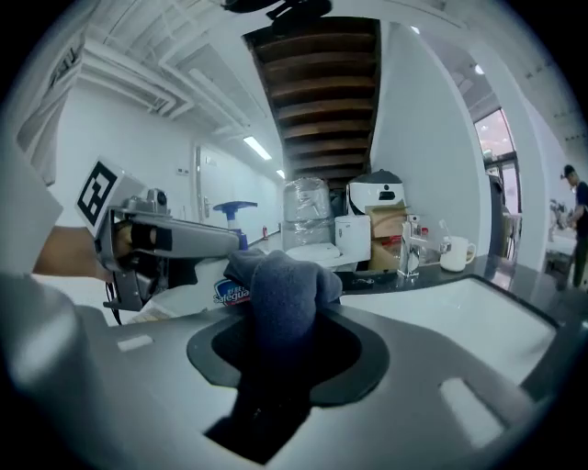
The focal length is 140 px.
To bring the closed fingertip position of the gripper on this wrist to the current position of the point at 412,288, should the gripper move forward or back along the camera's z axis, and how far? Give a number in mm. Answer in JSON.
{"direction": "forward", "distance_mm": 163}

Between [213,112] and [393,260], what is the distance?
2811 millimetres

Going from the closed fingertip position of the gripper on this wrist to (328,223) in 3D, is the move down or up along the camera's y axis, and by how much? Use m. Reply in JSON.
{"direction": "up", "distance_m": 0.134}

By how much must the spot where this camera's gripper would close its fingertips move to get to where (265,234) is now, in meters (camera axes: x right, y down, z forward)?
(-0.801, 0.036, 4.058)

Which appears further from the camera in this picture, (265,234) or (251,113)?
(265,234)

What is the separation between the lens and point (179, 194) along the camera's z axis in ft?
5.00

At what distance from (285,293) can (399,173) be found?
5.760 feet

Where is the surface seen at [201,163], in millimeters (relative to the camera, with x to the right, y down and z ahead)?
(-1461, -1093, 1867)

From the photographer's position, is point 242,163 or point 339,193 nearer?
point 339,193

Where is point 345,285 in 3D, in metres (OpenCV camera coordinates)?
(0.138, 0.140, 0.331)

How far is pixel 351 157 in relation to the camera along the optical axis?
1910 millimetres

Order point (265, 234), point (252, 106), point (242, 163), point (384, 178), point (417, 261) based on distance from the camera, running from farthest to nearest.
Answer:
point (265, 234) > point (242, 163) > point (252, 106) > point (384, 178) > point (417, 261)

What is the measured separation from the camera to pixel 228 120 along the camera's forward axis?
1833mm

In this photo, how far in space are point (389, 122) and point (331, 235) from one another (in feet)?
4.88

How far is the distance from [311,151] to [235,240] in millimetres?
2075

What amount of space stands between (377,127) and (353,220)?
1633 millimetres

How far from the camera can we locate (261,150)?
2.78m

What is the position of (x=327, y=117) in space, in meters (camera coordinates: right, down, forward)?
(0.444, -1.443, 1.438)

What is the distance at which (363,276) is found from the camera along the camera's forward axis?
36.0 cm

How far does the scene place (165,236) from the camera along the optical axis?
9.9 cm

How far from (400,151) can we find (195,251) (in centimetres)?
177.9

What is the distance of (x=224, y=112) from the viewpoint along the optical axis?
4.905ft

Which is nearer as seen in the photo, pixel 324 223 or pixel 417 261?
pixel 417 261

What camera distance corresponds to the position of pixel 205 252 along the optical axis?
0.11 m

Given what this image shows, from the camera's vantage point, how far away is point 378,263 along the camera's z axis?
2.856ft

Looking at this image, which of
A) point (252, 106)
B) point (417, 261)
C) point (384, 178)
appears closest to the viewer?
point (417, 261)

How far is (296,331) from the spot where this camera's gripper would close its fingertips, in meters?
0.04
